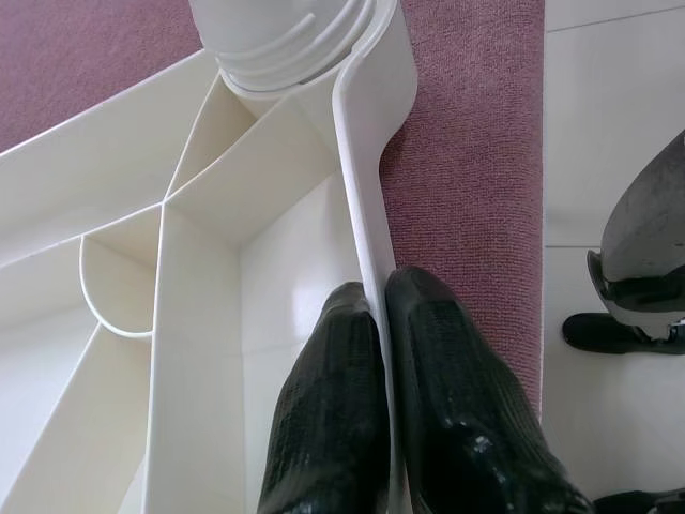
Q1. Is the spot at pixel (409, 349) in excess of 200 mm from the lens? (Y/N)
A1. N

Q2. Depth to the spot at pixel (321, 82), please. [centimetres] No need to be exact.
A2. approx. 13 cm

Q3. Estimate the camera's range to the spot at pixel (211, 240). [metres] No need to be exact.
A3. approx. 0.16 m

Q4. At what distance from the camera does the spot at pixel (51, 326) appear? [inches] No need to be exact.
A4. approx. 8 in

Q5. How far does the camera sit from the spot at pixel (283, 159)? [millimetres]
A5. approx. 150 mm

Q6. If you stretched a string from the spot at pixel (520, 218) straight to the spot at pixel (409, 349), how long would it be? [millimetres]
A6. approx. 84 mm

